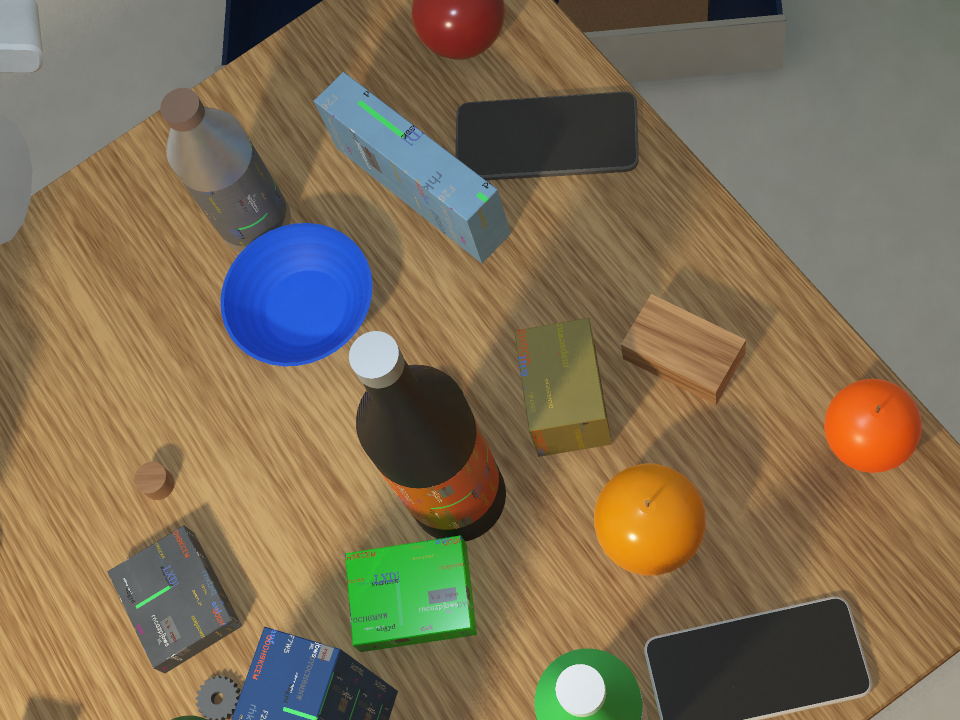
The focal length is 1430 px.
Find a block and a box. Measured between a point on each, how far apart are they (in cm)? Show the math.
Block: pixel (683, 349), depth: about 110.1 cm
Box: pixel (562, 387), depth: about 106.9 cm
Difference in the image plane: about 9.9 cm
Depth difference = 110.1 - 106.9 = 3.2 cm
Distance = sqrt(difference in the image plane^2 + depth difference^2) = sqrt(9.9^2 + 3.2^2) = 10.4 cm
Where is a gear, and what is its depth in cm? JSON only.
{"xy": [210, 694], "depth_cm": 108.2}
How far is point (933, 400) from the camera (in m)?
2.005
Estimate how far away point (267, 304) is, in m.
1.200
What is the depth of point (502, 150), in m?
1.215
